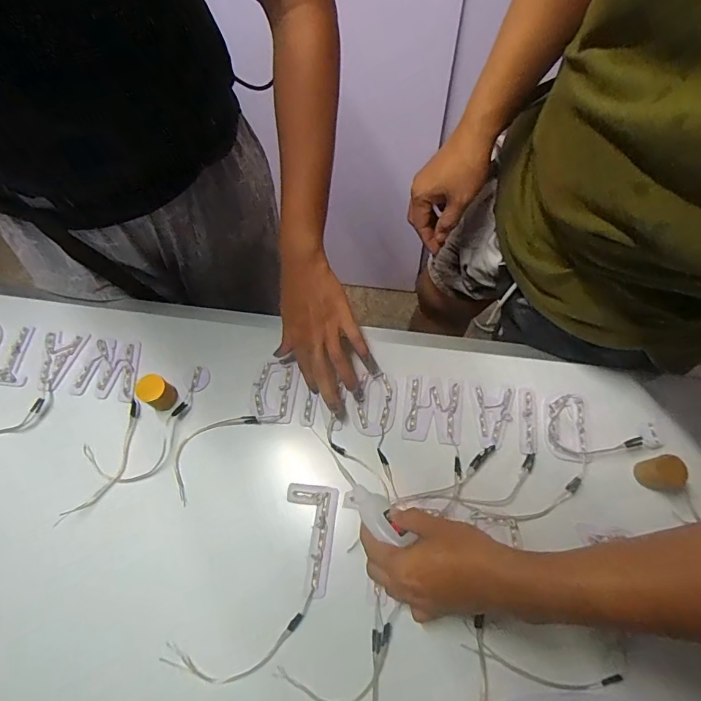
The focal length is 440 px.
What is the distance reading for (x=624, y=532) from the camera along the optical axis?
0.47 m

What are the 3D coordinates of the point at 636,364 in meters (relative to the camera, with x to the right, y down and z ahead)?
(0.357, 0.018, 0.544)

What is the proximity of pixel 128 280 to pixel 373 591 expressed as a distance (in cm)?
48.1

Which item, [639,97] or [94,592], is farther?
[94,592]

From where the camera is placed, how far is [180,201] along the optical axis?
505 millimetres

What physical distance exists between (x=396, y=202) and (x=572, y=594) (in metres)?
1.22

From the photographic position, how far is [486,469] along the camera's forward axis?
1.642 ft

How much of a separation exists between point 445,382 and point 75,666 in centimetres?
48.9

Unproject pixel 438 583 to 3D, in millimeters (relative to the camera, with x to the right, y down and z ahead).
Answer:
(73, 194, 363)

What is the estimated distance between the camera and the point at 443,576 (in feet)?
1.19

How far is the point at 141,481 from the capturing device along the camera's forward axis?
0.52 m

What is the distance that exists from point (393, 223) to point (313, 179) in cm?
99.0

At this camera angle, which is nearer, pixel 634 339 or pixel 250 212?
pixel 634 339

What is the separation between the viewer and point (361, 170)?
1275mm

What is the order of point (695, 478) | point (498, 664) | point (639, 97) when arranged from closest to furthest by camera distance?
point (639, 97) → point (498, 664) → point (695, 478)

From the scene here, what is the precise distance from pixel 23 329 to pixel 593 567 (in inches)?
27.03

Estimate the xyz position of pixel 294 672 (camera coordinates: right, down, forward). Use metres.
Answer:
(-0.056, 0.322, 0.435)

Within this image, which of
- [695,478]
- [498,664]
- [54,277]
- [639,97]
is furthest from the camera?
[54,277]

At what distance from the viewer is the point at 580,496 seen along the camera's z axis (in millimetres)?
488

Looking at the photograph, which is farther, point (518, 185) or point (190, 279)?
point (190, 279)

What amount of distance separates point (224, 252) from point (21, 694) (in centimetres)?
52.4

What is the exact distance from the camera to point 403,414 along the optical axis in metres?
0.53

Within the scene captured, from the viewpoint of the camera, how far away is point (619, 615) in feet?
0.99
